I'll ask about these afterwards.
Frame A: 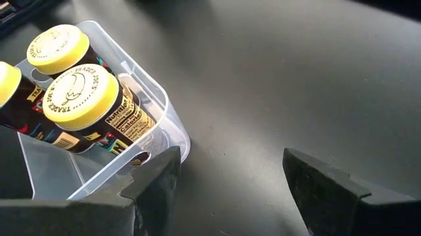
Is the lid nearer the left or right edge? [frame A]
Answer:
left
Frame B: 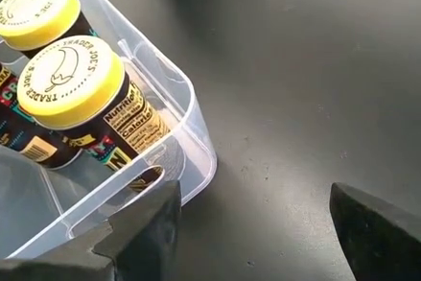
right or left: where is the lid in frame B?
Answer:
left
